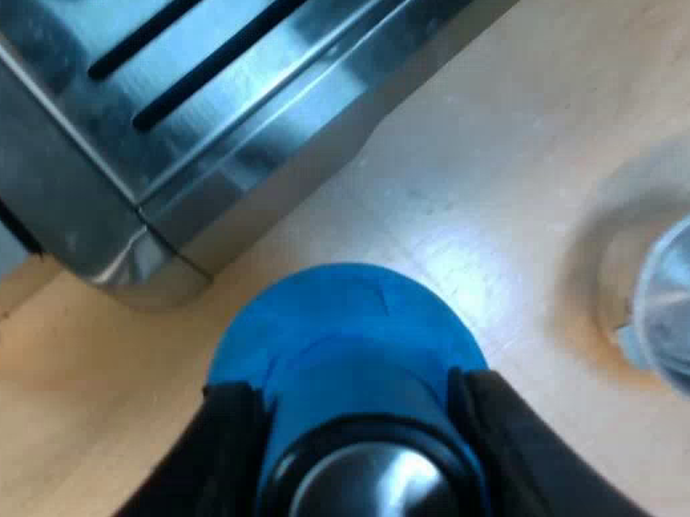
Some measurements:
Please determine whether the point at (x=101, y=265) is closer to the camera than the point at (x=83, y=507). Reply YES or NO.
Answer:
YES
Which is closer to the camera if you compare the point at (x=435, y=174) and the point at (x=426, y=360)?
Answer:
point at (x=426, y=360)
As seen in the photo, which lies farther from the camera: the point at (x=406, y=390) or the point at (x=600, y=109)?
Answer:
point at (x=600, y=109)
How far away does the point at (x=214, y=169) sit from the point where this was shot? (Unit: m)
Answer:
0.192
